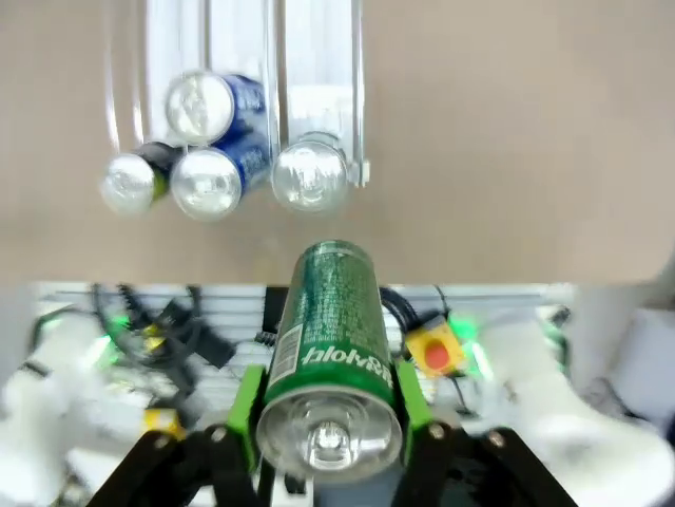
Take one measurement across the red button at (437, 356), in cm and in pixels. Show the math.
True size ≈ 4.2 cm
Edges: (437, 341), (437, 369)
Size in the image = 369 - 341 = 28 px
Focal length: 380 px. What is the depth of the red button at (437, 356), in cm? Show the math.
Distance from the camera = focal length · true size / size in the image = 380 · 4.2 / 28 = 57.0 cm
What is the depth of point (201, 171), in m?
0.248
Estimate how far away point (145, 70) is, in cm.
33.9
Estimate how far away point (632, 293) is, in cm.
149.0
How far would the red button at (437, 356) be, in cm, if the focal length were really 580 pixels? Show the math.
Distance from the camera = focal length · true size / size in the image = 580 · 4.2 / 28 = 87.0 cm
